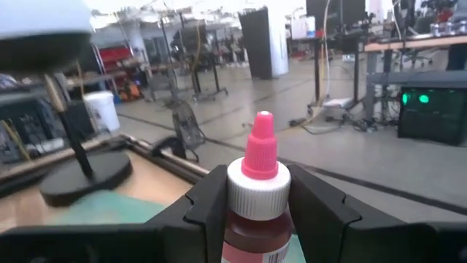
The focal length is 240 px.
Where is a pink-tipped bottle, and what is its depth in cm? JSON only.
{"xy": [258, 230], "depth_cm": 9.0}
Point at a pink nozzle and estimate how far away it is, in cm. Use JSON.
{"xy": [260, 165], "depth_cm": 8.8}
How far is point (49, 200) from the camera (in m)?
0.39
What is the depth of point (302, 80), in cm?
499.6
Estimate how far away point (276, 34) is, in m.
4.87
